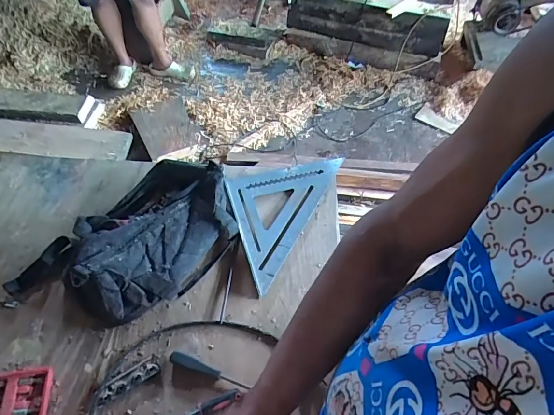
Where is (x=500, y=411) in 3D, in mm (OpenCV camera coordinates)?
(127, 116, 216)

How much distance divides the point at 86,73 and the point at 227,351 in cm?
241.1

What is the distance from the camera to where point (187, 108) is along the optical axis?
7.049ft

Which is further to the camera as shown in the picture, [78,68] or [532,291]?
[78,68]

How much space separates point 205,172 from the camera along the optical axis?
0.830 metres

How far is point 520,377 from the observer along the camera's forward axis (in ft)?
0.699

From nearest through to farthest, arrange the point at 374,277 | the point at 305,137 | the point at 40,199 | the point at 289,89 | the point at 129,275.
1. the point at 374,277
2. the point at 129,275
3. the point at 40,199
4. the point at 305,137
5. the point at 289,89

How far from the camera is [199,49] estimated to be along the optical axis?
2580 mm

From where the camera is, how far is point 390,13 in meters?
2.048

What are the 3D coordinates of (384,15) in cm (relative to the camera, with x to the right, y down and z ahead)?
(57.8, -103.5, 205.3)

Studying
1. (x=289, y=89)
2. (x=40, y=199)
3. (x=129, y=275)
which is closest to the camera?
(x=129, y=275)

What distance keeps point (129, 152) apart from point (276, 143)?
2.482ft

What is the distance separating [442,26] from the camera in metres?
2.089

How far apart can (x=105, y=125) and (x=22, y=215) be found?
1.424 meters

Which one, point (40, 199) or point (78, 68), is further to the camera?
point (78, 68)

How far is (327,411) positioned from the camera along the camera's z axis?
0.385m

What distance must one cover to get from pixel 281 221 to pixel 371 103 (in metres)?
1.597

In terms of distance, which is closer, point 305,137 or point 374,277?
point 374,277

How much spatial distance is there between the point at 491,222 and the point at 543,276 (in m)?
0.048

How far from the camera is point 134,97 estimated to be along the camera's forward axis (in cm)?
225.2

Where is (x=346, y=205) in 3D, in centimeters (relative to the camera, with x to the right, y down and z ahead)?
(32.3, -0.8, 176.8)

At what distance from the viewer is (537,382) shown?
0.203 metres

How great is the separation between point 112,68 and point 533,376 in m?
2.680
